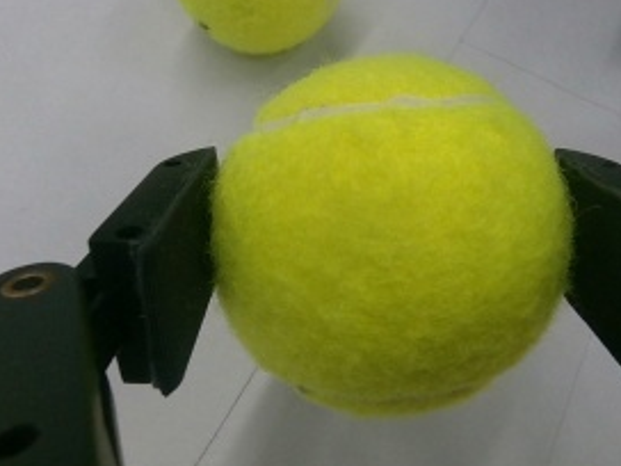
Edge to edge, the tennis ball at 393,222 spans 2.6 inches.
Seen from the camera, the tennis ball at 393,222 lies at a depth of 3.0 inches.
